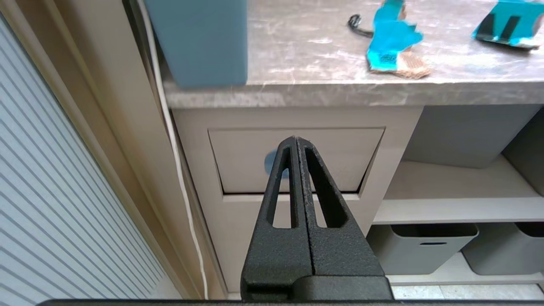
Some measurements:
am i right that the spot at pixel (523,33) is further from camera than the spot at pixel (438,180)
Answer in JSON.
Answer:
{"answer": false}
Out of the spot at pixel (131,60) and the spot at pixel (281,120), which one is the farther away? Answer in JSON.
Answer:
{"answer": "spot at pixel (281,120)"}
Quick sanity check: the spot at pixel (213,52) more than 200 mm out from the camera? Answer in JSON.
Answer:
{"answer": true}
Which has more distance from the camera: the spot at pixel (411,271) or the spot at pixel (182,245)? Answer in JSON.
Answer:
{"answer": "spot at pixel (411,271)"}
